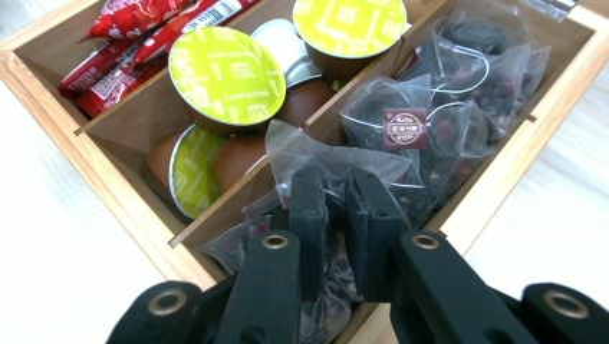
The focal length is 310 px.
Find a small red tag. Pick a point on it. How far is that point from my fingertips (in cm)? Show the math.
Where the fingertips would meet: at (328, 195), depth ≈ 11.2 cm
Small red tag: at (404, 119), depth ≈ 15.0 cm
Forward = object depth - fingertip depth = 15.0 - 11.2 = 3.8 cm
Right of the fingertips ≈ 4.0 cm
Down from the fingertips ≈ -3.4 cm
Straight-line distance = sqrt(forward^2 + right^2 + down^2) = sqrt(3.8^2 + 4.0^2 + (-3.4)^2) = 6.5 cm
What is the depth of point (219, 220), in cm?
12.8
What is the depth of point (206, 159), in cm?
16.5
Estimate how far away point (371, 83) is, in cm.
15.3
